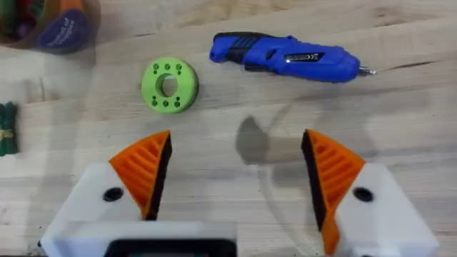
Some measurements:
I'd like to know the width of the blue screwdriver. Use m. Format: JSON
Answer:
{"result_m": 0.049}
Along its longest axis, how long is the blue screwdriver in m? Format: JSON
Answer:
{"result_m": 0.216}
